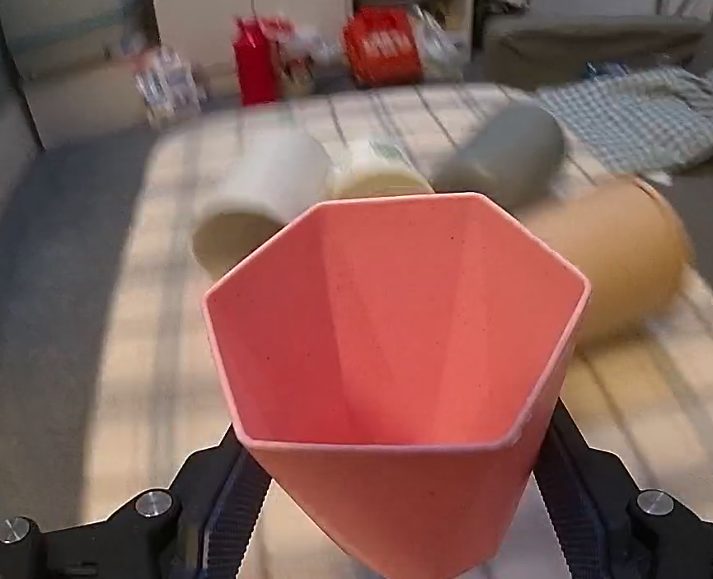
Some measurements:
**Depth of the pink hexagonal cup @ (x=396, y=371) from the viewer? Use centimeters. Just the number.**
13.6

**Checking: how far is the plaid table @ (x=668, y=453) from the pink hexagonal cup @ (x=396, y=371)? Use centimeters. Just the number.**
17.7

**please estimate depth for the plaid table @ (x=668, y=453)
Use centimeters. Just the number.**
21.3

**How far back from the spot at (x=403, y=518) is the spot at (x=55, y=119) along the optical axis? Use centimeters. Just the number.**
151.0

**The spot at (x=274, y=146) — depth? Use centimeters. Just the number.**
31.1

